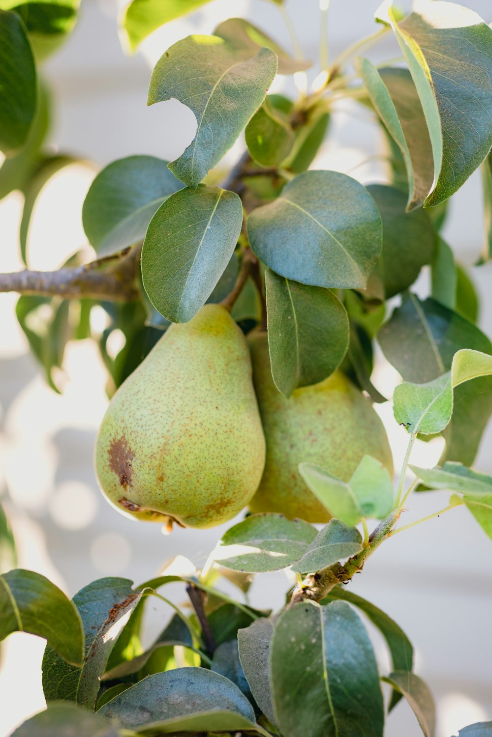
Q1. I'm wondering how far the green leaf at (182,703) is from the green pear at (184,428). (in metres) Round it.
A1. About 0.11 metres.

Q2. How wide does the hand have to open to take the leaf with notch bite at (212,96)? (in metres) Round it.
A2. Around 0.04 metres, I'd say.

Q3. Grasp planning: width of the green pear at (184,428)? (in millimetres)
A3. My estimate is 68 millimetres.

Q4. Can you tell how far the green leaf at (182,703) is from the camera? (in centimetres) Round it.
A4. Around 34 centimetres.

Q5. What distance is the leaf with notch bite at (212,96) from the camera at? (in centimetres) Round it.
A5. Roughly 36 centimetres.

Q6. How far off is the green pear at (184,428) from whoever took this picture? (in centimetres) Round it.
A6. Estimated at 37 centimetres.

